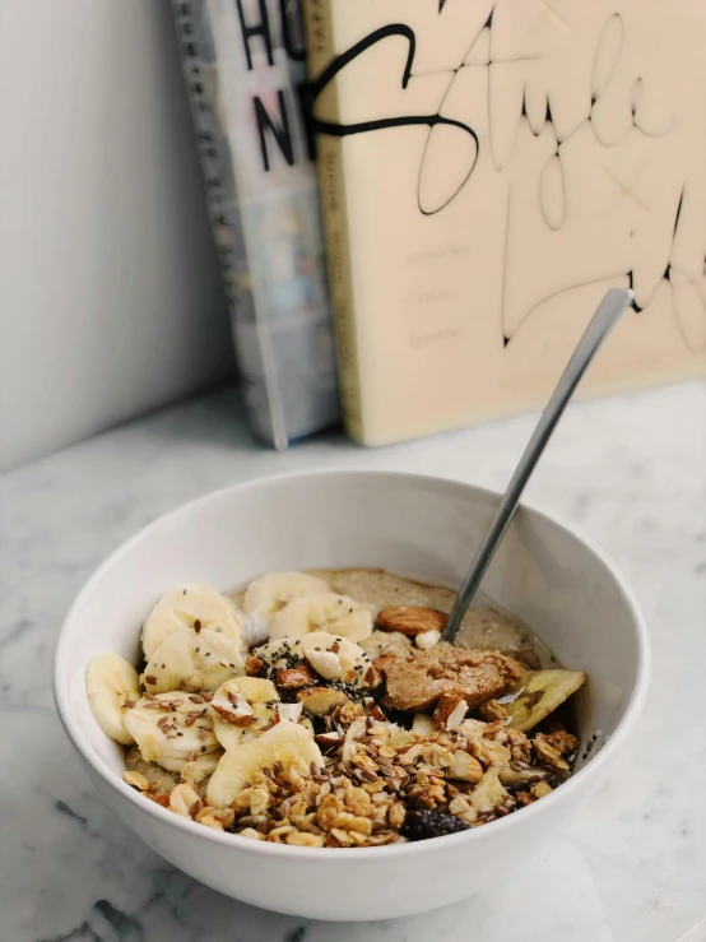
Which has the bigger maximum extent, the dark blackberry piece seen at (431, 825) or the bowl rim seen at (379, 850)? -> bowl rim
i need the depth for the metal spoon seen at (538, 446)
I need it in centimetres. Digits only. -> 46.5
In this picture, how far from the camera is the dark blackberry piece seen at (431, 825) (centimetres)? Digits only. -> 38.4
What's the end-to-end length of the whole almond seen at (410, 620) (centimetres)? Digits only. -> 2.2
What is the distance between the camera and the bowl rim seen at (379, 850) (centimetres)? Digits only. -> 35.8
